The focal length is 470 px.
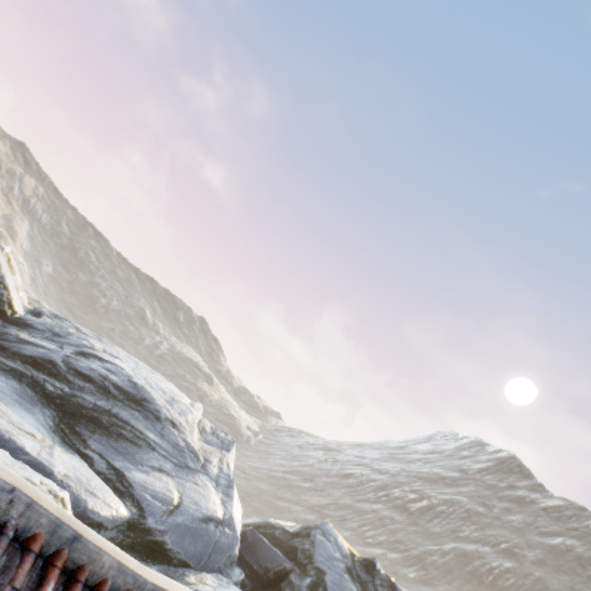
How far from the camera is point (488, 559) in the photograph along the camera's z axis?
79.1 metres

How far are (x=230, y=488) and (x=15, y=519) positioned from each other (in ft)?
60.4

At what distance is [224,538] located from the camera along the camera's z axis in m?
16.7

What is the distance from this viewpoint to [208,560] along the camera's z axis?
15.8 meters

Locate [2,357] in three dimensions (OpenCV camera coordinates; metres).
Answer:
(-11.36, 2.43, 16.91)

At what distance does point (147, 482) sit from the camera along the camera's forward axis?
1586cm

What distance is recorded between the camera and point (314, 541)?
69.5ft

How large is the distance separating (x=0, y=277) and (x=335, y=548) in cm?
1965

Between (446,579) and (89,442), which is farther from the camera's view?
(446,579)

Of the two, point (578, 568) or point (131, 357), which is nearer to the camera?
point (131, 357)

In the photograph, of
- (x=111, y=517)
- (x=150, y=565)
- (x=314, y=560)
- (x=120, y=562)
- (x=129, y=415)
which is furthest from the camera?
(x=314, y=560)

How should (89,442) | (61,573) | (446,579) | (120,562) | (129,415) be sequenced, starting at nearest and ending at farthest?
(61,573) → (120,562) → (89,442) → (129,415) → (446,579)

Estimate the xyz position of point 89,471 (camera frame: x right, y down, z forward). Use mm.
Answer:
(-6687, 5746, 14067)

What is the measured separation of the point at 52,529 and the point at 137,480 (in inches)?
572

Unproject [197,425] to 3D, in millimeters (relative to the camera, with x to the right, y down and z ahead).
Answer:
(-4860, 6504, 22266)

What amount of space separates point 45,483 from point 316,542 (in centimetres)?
1456

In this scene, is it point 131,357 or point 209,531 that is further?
point 131,357

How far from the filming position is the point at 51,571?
8.01 ft

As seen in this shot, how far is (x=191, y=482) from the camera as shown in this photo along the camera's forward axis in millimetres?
17857

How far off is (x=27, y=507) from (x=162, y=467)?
16.4m

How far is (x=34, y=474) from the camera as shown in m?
10.5

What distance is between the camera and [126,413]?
18.3 m

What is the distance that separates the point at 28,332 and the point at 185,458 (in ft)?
30.6
